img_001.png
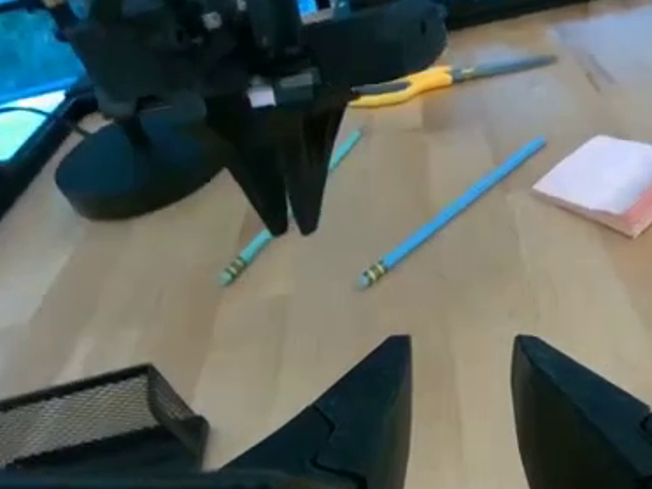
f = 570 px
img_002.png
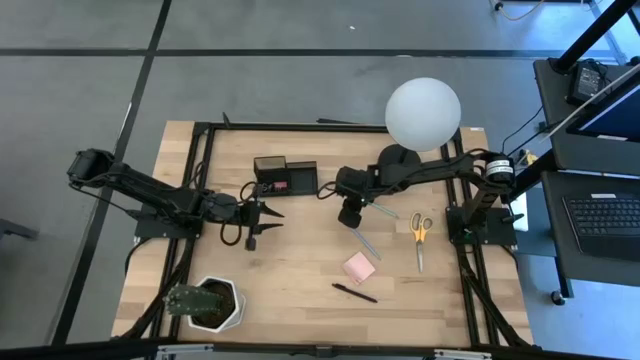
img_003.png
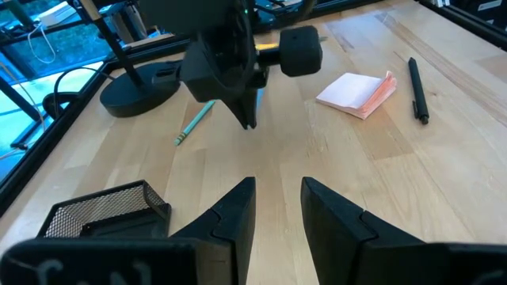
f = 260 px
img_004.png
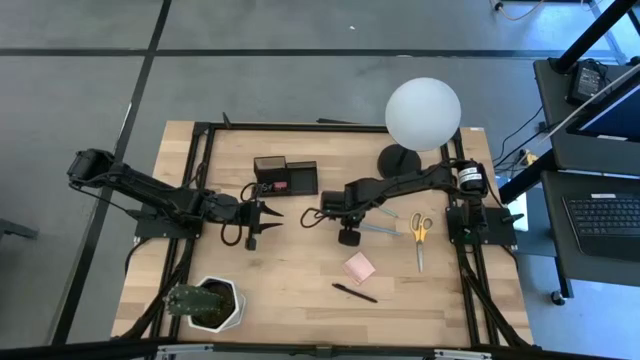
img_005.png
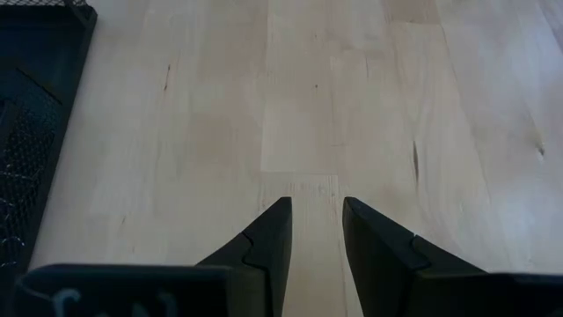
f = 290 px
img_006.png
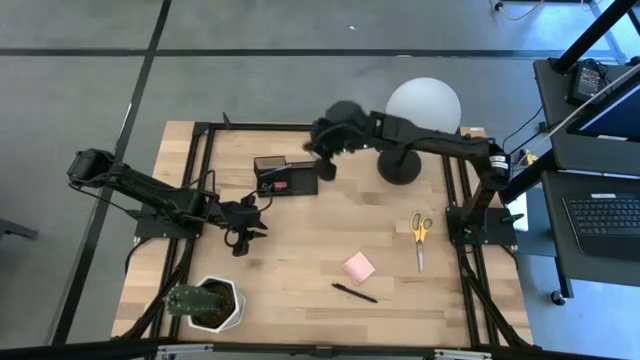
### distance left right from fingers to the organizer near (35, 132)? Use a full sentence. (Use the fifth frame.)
The off-center distance of the organizer near (35, 132) from the gripper centerline is 14.4 centimetres left.

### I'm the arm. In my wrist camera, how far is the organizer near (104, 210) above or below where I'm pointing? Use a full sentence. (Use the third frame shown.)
Measured in the wrist cam image, the organizer near (104, 210)'s vertical distance from the end effector's aim line is 10.9 centimetres down.

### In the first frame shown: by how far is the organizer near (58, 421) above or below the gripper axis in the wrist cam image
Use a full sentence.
On the wrist cam picture, the organizer near (58, 421) is away from where the fingers aim, vertically, by 12.2 centimetres down.

